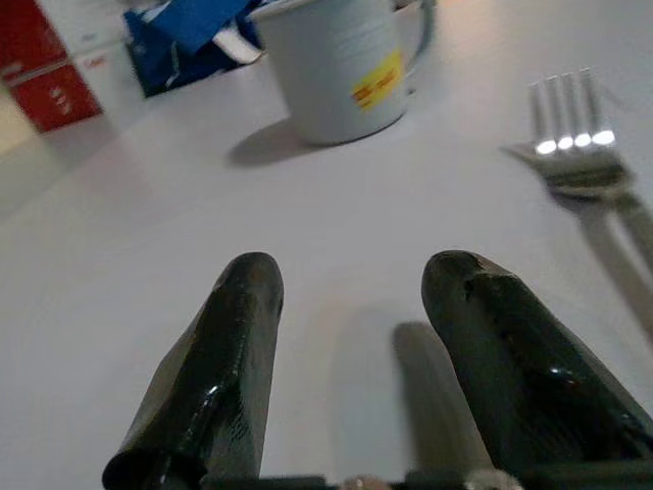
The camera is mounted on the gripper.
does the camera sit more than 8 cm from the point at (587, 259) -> Yes
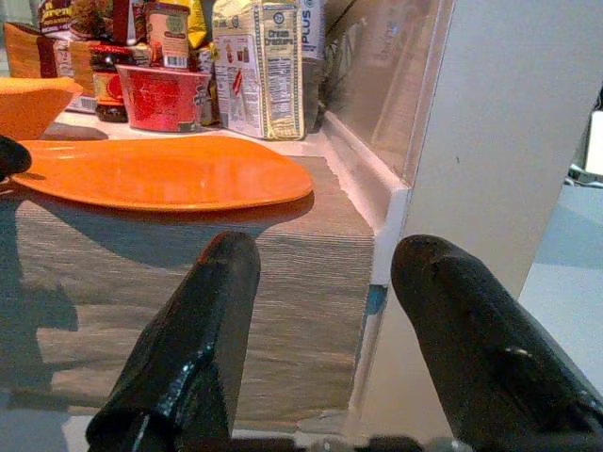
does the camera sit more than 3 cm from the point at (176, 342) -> Yes
